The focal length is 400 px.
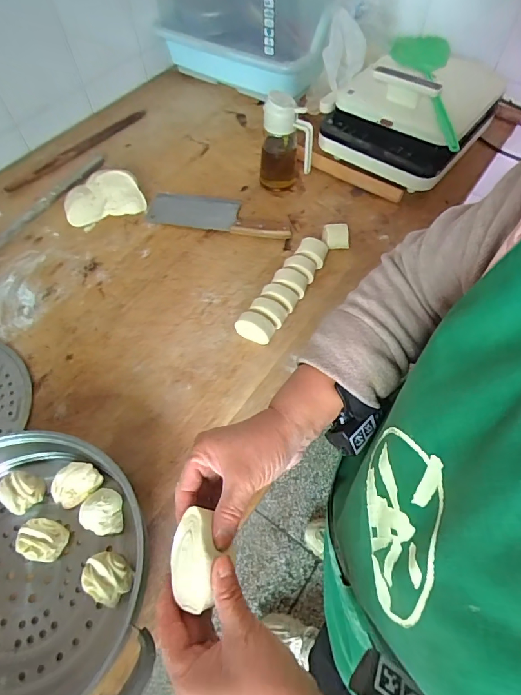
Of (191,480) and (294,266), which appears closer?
(191,480)

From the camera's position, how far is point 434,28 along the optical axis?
0.99 meters

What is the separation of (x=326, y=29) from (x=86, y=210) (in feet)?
2.24

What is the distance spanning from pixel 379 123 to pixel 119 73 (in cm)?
89.6

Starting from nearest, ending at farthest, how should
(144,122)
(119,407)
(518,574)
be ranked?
(518,574) → (119,407) → (144,122)

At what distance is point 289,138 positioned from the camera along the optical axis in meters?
0.81

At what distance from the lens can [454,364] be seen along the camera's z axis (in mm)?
236

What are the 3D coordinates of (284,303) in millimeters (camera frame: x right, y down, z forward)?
(42, -75, 694)

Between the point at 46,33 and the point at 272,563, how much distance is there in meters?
1.68

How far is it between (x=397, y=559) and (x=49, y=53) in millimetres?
1558

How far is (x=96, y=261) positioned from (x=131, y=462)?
0.42m

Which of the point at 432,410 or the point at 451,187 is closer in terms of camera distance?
the point at 432,410

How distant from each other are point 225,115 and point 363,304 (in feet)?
3.07

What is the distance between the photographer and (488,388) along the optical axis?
0.688 ft

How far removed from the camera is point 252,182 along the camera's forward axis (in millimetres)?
916

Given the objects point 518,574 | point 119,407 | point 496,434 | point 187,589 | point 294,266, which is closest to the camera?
point 518,574

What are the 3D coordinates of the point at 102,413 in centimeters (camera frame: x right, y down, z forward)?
(-24.1, 10.1, 61.4)

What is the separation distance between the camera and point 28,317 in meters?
0.72

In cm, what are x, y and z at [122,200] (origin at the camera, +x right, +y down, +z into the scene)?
(-29.2, -30.9, 84.6)

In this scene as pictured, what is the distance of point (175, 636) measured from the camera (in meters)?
0.27

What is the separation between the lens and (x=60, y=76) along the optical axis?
4.150ft

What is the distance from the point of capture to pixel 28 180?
0.95 metres

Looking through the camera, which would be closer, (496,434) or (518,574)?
(518,574)
